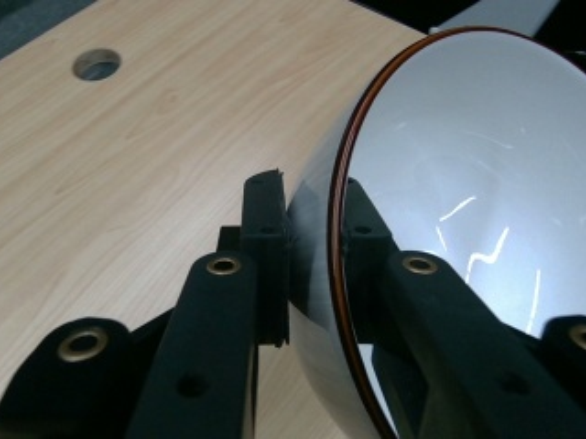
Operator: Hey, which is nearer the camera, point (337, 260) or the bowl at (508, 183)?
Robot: point (337, 260)
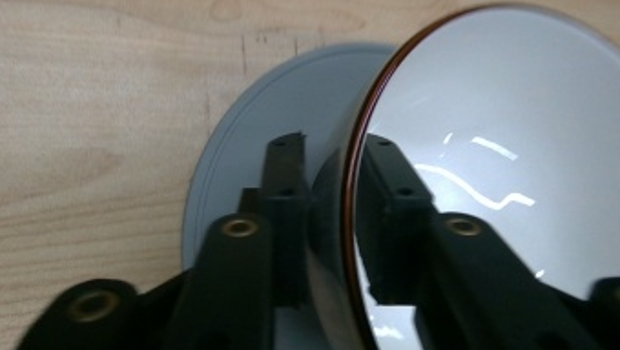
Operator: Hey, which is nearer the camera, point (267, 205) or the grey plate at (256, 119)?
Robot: point (267, 205)
